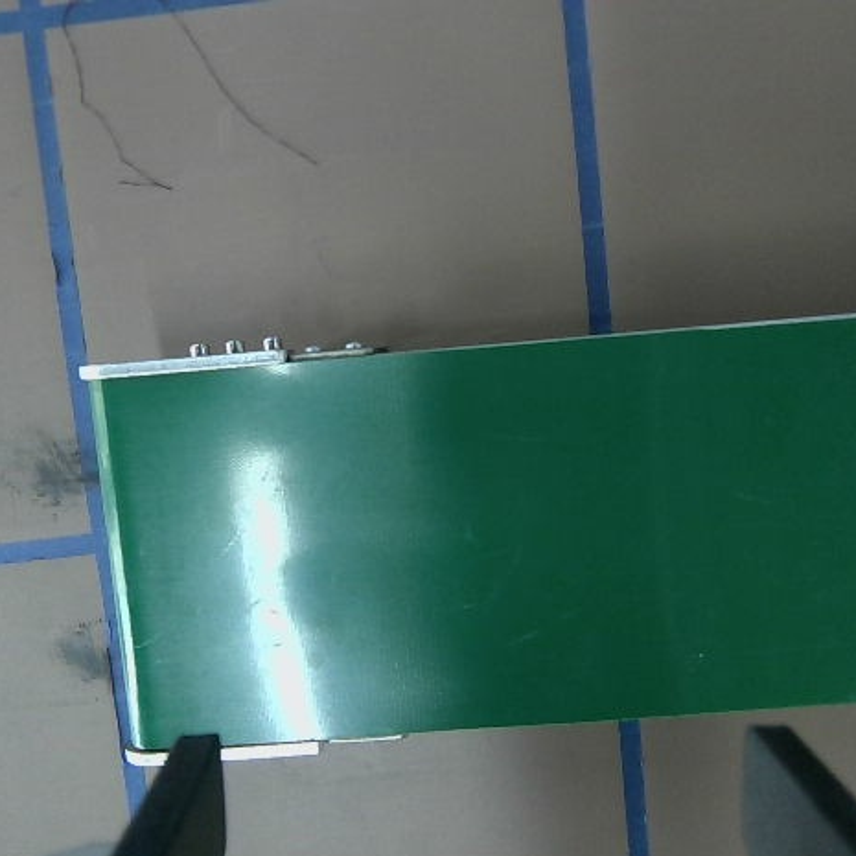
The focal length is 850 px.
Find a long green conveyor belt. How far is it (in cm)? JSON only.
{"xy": [553, 534], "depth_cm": 32.9}
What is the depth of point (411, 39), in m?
0.377
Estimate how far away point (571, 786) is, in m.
0.408
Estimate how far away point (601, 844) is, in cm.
41.0
